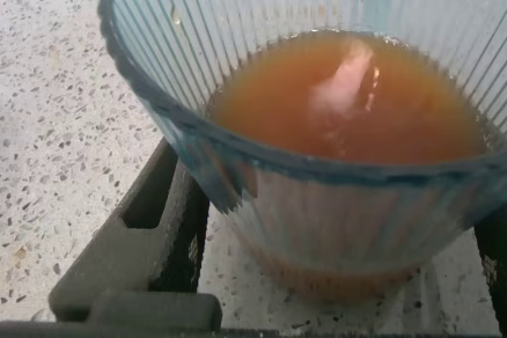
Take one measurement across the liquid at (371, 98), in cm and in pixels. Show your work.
Real size ≈ 7.8 cm
Edges: (227, 84), (471, 109)
Apparent size = √((471 - 227)² + (109 - 84)²) = 245 px
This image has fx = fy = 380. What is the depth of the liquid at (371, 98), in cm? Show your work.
Depth = focal length × real size / apparent size = 380 × 7.8 / 245 = 12.1 cm
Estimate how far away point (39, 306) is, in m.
0.133
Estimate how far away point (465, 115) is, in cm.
11.8
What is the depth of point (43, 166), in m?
0.166
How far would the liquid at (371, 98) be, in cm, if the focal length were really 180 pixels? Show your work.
Depth = focal length × real size / apparent size = 180 × 7.8 / 245 = 5.7 cm
